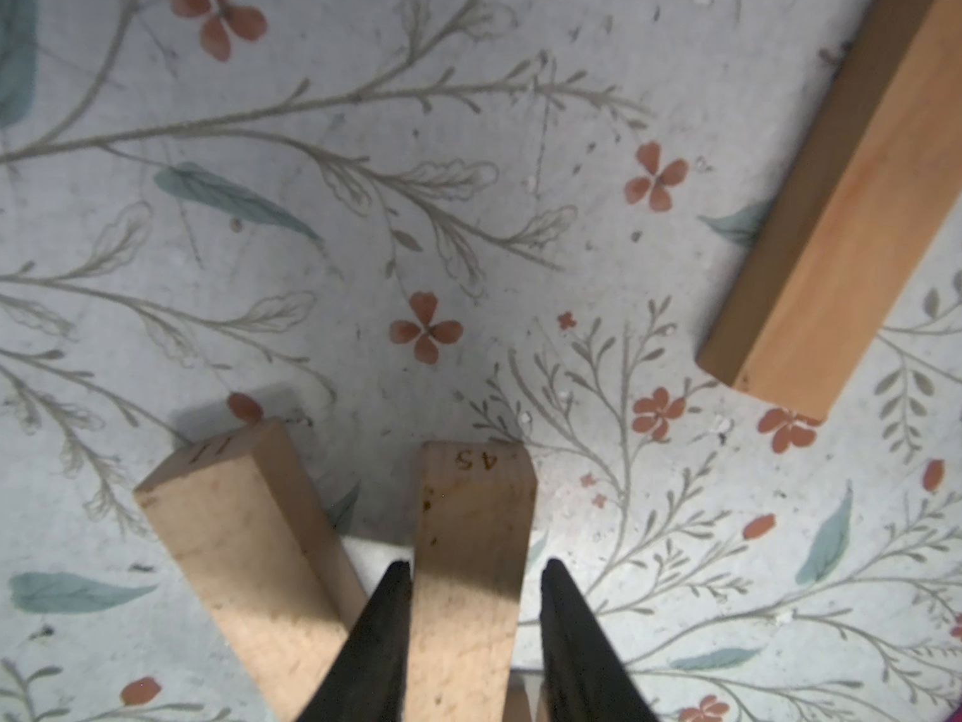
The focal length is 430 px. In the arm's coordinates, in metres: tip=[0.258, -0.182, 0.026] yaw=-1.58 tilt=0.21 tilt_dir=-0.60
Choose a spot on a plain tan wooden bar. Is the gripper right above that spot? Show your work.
Plain tan wooden bar: at (960, 27)
Where the gripper would land: (473, 581)
Gap right in the image ~ 0.081 m
Gap up in the image ~ 0.102 m
Image right, in the arm's axes = (cos(yaw), sin(yaw)) = (cos(-1.58), sin(-1.58)) = (-0.009, -1.000)
Image up, in the arm's axes = (-sin(yaw), cos(yaw)) = (1.000, -0.009)
Move = gap right * image right + gap up * image up = 0.081 * (-0.009, -1.000) + 0.102 * (1.000, -0.009) = (0.101, -0.082) m
Target = tip + move = (0.258, -0.182) + (0.101, -0.082) = (0.359, -0.264) m
Length of the move = sqrt(0.101**2 + (-0.082)**2) = 0.130 m
Lined up (within 0.02 m)? 0.130 >= 0.02, so no
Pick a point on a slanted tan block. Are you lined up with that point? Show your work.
Slanted tan block: at (479, 480)
Where the gripper would land: (473, 581)
Gap right in the image ~ 0.001 m
Gap up in the image ~ 0.029 m
Image right, in the arm's axes = (cos(yaw), sin(yaw)) = (cos(-1.58), sin(-1.58)) = (-0.009, -1.000)
Image up, in the arm's axes = (-sin(yaw), cos(yaw)) = (1.000, -0.009)
Move = gap right * image right + gap up * image up = 0.001 * (-0.009, -1.000) + 0.029 * (1.000, -0.009) = (0.029, -0.001) m
Target = tip + move = (0.258, -0.182) + (0.029, -0.001) = (0.287, -0.183) m
Length of the move = sqrt(0.029**2 + (-0.001)**2) = 0.029 m
Lined up (within 0.02 m)? 0.029 >= 0.02, so no
